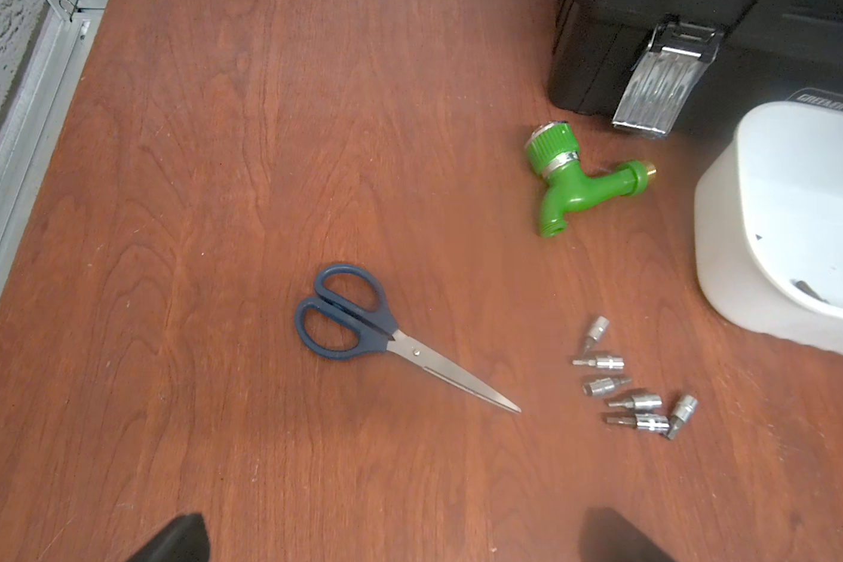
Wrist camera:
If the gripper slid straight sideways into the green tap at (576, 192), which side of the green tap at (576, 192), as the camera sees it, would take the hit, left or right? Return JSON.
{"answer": "left"}
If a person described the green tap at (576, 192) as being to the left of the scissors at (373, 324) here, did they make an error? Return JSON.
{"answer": "yes"}
